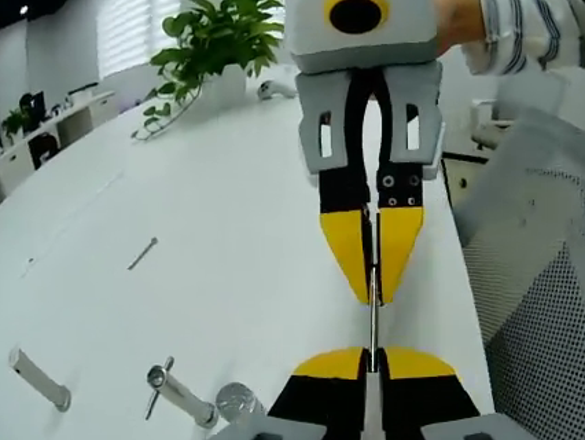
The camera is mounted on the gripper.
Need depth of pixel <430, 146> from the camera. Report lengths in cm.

12.5cm

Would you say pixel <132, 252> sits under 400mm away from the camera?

yes

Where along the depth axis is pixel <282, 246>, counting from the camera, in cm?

29.1cm

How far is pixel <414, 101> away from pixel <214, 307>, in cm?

21.4cm

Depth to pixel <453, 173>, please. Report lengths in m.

1.892m

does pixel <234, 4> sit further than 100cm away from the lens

no

